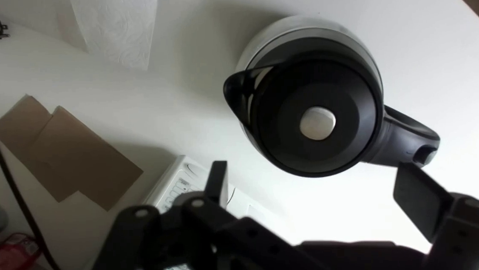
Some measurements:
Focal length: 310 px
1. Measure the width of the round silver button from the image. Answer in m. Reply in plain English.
I'd say 0.026 m.
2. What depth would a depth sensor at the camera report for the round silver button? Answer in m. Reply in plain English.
The round silver button sits about 0.241 m away.
